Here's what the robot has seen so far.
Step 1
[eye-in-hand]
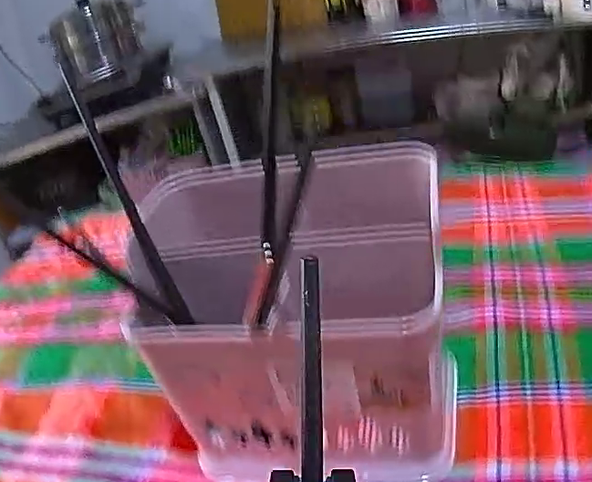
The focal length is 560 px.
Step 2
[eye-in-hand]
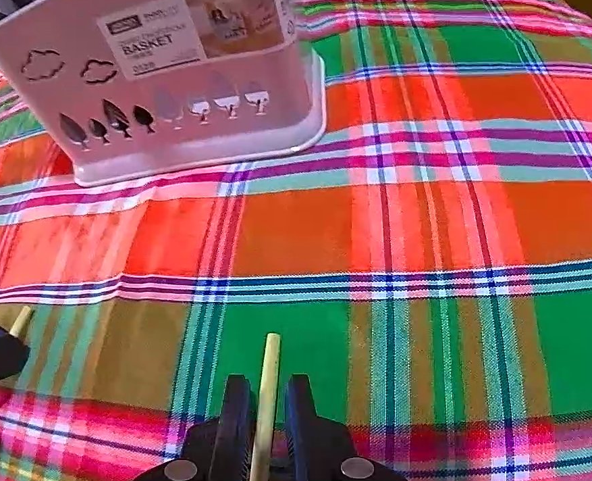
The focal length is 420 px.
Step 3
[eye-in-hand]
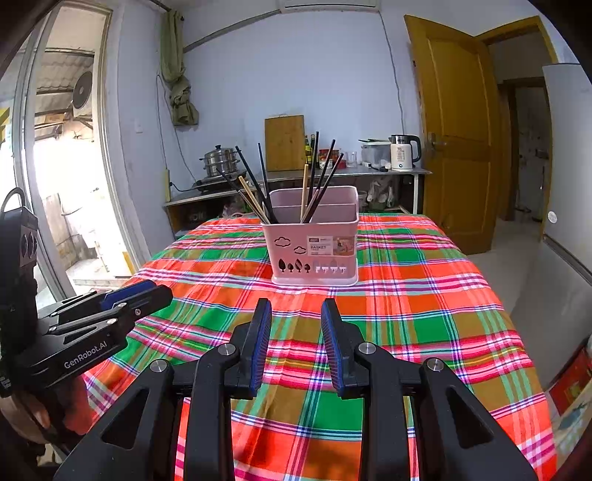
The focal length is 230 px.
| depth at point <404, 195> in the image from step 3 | 1.58 m. |
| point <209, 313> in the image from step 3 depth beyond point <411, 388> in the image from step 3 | 0.27 m. |
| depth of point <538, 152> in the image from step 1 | 1.33 m. |
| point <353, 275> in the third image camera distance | 0.36 m. |
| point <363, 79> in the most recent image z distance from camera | 1.39 m. |
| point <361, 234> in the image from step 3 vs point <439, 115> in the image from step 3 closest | Point <361, 234> in the image from step 3. |
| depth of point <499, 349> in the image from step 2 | 0.12 m. |
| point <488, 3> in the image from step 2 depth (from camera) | 0.25 m. |
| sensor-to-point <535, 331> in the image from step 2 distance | 0.12 m. |
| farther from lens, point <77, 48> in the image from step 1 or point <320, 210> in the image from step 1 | Point <77, 48> in the image from step 1. |
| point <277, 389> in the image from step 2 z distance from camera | 0.13 m. |
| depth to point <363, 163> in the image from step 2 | 0.18 m. |
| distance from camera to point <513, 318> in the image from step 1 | 0.34 m. |
